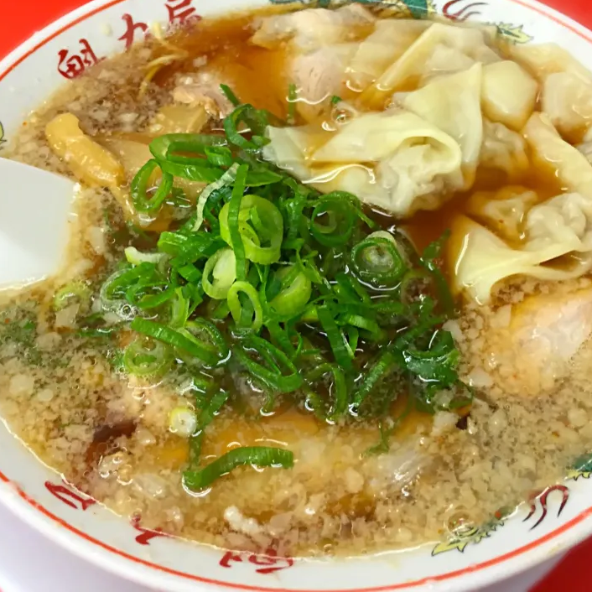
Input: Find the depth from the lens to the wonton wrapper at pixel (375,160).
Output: approx. 0.228m
